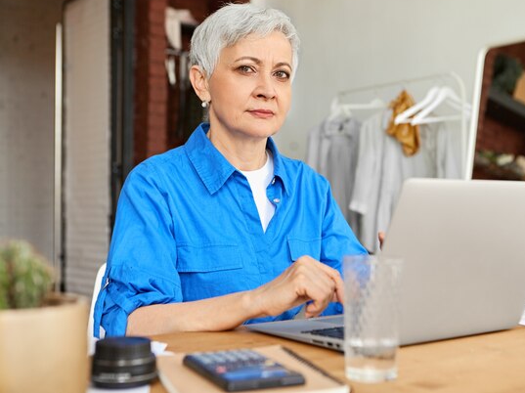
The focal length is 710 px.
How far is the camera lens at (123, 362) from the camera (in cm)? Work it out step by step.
Edge pixels: (91, 362), (156, 362)
Physical span ~ 7.2 cm
Apparent span = 156 - 91 = 65 px
Depth = focal length * physical span / apparent span = 710 * 7.2 / 65 = 78.6 cm
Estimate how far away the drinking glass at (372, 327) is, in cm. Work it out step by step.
Edge pixels: (372, 255), (372, 383)
Physical span ~ 15.2 cm
Apparent span = 383 - 255 = 128 px
Depth = focal length * physical span / apparent span = 710 * 15.2 / 128 = 84.3 cm
